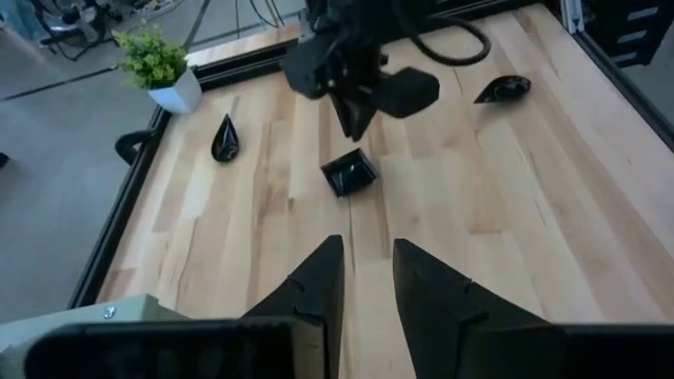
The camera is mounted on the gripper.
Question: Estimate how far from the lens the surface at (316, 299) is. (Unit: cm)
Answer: 6.6 centimeters

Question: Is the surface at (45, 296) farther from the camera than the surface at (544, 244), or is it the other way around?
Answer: The surface at (45, 296)

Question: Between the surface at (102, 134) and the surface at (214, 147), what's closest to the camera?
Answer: The surface at (214, 147)

